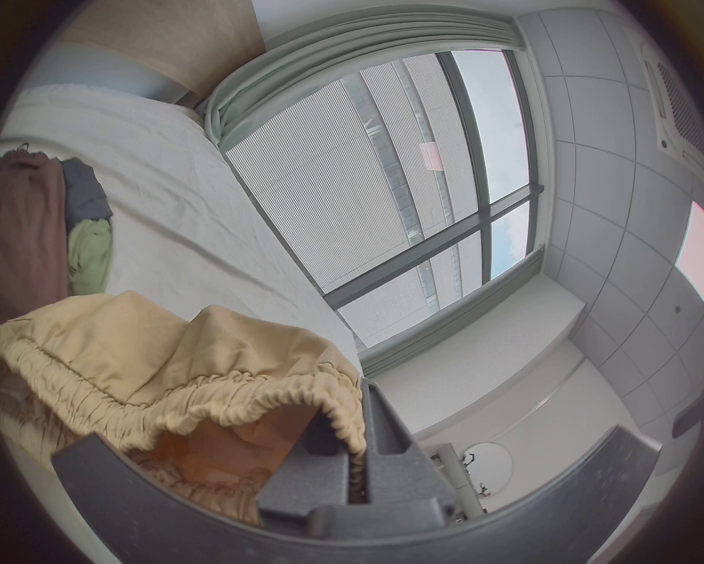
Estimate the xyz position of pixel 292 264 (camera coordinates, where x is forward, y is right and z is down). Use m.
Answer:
(1.132, -0.364, -0.113)

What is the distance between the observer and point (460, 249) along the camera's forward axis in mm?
1558

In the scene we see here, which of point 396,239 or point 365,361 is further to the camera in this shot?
point 365,361

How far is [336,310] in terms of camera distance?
1.54m

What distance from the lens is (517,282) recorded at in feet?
6.08

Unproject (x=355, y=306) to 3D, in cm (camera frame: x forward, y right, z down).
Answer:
(158.1, 3.6, 19.7)

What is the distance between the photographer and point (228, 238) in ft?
1.89

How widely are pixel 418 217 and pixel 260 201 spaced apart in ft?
3.73

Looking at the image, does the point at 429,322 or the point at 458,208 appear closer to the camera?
the point at 458,208

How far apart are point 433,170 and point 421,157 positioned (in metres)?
0.14

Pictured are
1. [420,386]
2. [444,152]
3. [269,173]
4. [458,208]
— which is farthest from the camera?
[420,386]

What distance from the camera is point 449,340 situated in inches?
76.26

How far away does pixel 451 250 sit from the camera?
1532 mm

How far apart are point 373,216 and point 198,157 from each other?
1079 millimetres

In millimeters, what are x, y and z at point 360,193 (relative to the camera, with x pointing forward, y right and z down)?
(1177, 59, -587)

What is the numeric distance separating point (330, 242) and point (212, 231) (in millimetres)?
883

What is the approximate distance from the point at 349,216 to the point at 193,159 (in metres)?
0.95

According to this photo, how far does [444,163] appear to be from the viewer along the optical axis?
3.868ft

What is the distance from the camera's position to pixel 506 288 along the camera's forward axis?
6.025 ft

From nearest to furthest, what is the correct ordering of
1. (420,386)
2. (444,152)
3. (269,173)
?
(269,173), (444,152), (420,386)

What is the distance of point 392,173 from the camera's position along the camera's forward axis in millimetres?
1148

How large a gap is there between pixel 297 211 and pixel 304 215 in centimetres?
5.5

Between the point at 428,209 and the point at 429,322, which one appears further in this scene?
the point at 429,322
